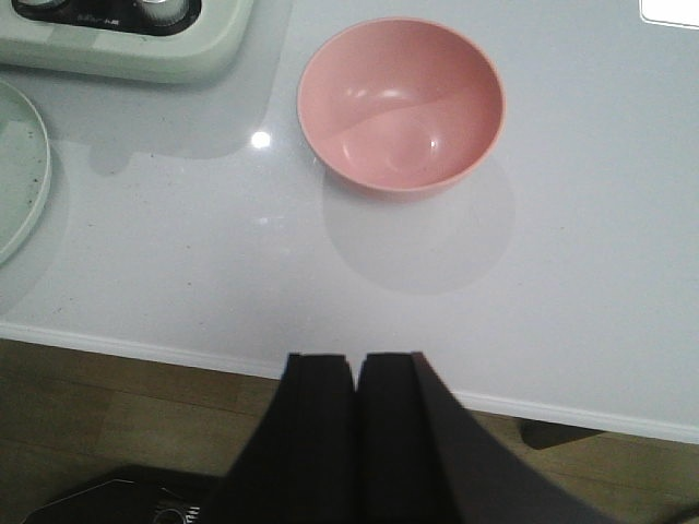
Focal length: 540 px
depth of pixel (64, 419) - 108cm
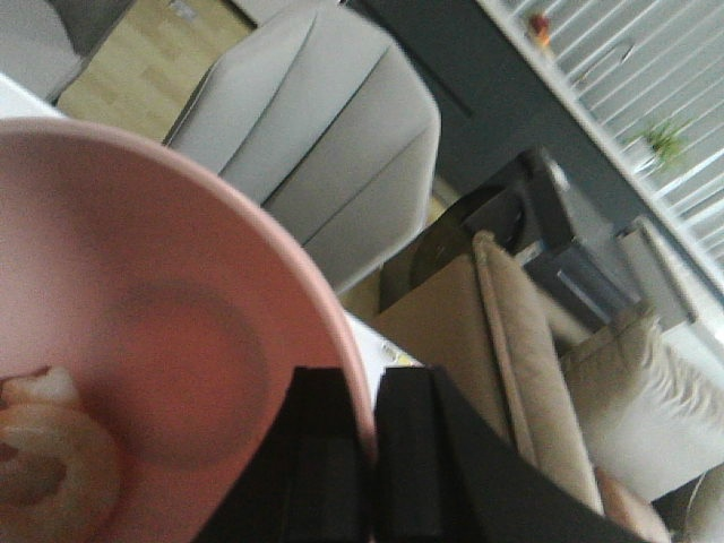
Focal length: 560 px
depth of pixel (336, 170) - 110cm
